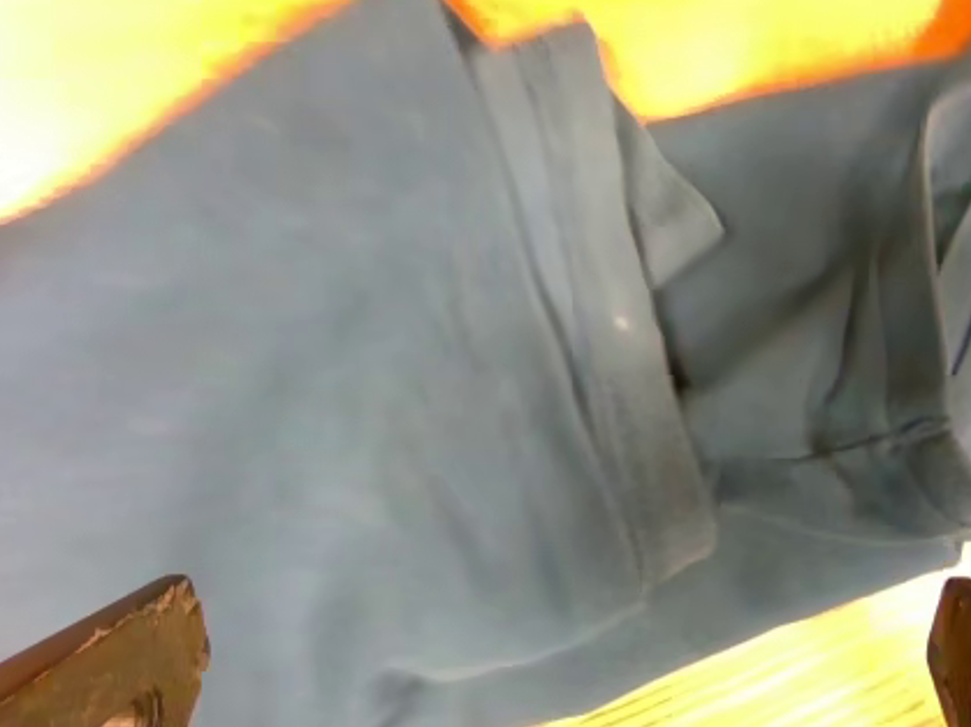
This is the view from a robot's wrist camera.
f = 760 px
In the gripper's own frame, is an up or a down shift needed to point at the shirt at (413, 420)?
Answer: down
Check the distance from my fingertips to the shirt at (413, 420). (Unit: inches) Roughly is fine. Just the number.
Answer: 6
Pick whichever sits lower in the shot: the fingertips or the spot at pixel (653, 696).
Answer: the spot at pixel (653, 696)
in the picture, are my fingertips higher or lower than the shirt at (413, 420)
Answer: lower
